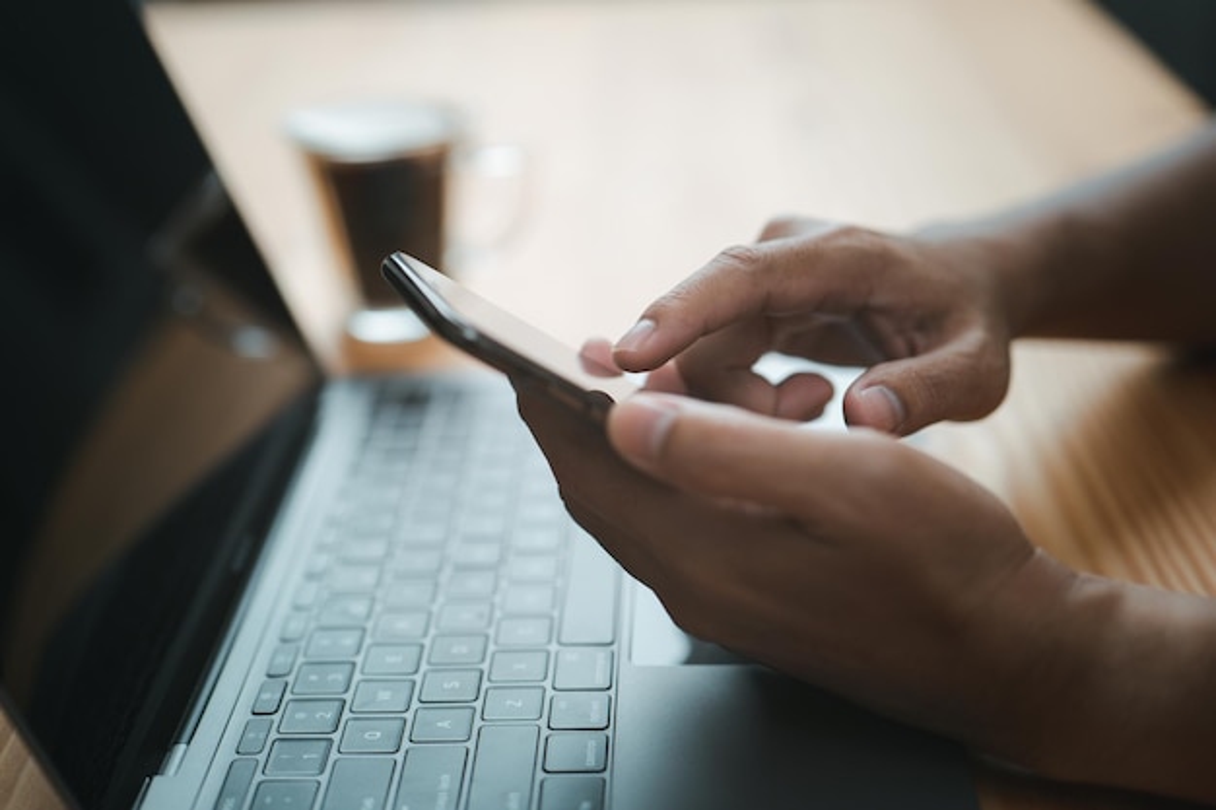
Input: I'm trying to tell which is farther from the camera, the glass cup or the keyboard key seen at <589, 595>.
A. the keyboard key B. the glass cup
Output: B
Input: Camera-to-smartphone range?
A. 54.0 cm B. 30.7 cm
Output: A
